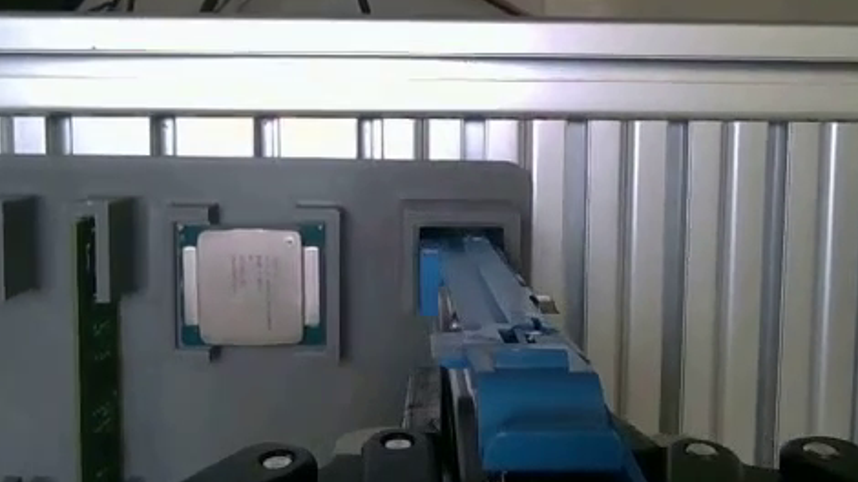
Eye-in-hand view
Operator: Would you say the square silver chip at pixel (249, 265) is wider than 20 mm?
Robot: Yes
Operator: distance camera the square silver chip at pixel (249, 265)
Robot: 263 mm
